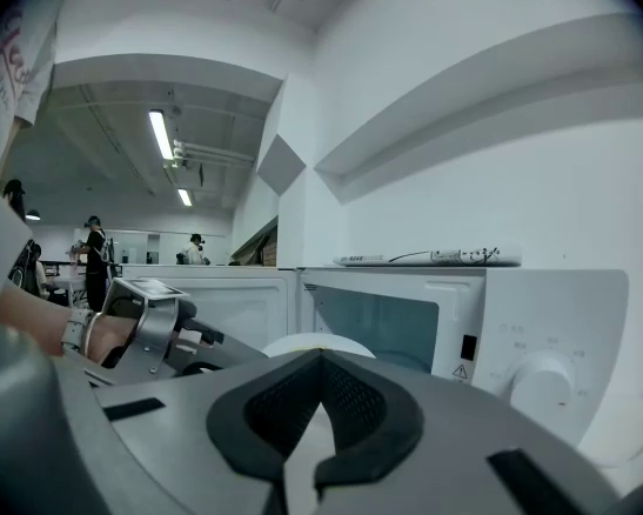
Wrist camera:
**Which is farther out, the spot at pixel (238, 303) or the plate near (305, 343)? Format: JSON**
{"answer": "spot at pixel (238, 303)"}

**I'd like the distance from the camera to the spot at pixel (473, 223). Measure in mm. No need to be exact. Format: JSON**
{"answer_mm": 367}

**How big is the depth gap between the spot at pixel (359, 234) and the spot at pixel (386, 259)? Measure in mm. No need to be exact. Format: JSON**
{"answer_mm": 522}

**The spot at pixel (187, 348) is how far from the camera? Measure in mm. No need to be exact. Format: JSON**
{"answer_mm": 130}

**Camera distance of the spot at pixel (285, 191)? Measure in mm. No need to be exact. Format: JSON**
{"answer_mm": 1029}

